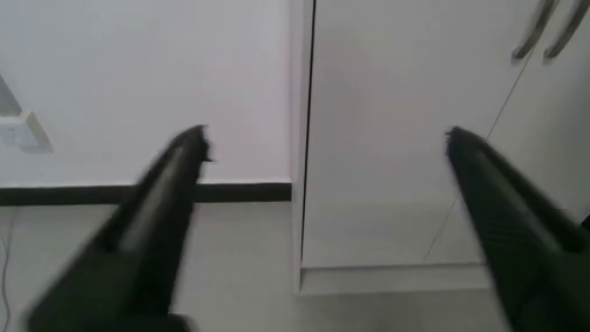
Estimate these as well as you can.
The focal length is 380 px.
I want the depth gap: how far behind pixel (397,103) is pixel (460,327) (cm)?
33.4 centimetres
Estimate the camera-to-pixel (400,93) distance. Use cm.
39.1 centimetres
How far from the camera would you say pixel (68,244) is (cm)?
79.0 centimetres
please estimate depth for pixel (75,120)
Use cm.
68.6 centimetres
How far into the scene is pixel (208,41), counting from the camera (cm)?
59.5 centimetres
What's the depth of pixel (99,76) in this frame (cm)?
62.7 centimetres
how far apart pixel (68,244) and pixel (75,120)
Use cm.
27.3 centimetres
